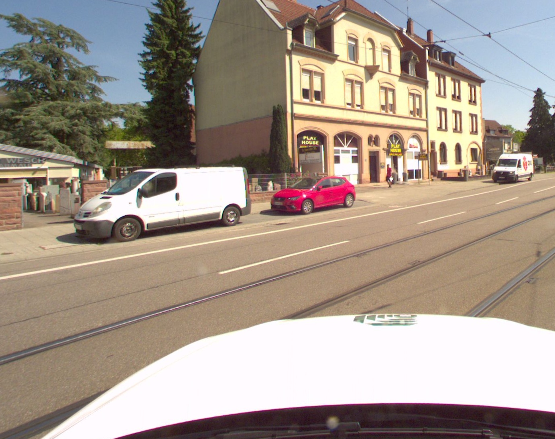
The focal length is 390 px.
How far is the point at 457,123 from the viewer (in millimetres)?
36697

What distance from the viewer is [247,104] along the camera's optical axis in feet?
91.1

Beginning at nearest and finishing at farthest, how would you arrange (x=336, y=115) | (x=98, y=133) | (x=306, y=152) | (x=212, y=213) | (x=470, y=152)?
1. (x=212, y=213)
2. (x=306, y=152)
3. (x=336, y=115)
4. (x=470, y=152)
5. (x=98, y=133)

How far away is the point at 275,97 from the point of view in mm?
25117

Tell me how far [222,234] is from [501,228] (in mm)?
7969

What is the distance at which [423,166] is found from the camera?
33.3 metres

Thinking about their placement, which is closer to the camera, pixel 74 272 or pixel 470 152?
pixel 74 272

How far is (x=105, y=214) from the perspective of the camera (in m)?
11.5

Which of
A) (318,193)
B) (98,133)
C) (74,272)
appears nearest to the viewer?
(74,272)

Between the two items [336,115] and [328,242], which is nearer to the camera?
[328,242]

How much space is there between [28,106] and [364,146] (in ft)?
180

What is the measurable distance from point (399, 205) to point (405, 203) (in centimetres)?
138

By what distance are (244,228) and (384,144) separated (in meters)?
19.8

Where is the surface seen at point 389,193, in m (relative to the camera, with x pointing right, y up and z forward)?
(7.03, 1.53, 23.78)

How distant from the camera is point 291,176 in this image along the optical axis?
2393 centimetres

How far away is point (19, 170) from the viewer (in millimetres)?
28180

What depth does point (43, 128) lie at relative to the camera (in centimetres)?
5790

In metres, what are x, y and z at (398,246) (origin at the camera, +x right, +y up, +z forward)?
(2.43, -0.56, 7.61)

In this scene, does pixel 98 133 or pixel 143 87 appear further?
pixel 98 133

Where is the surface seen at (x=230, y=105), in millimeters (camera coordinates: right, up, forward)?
(-3278, 8244, 29633)

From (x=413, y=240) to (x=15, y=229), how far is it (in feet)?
40.7

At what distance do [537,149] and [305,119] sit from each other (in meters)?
63.7

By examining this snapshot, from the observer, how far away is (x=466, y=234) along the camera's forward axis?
27.0 feet
